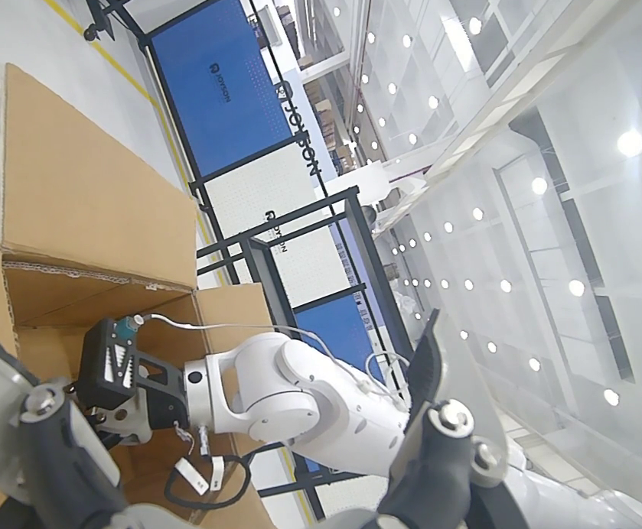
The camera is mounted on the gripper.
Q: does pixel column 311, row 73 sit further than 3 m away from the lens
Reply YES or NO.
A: YES
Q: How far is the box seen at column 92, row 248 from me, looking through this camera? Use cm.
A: About 24.1 cm
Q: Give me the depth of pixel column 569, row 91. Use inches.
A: About 172.5 in
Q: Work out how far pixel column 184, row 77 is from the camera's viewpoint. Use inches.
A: About 127.0 in
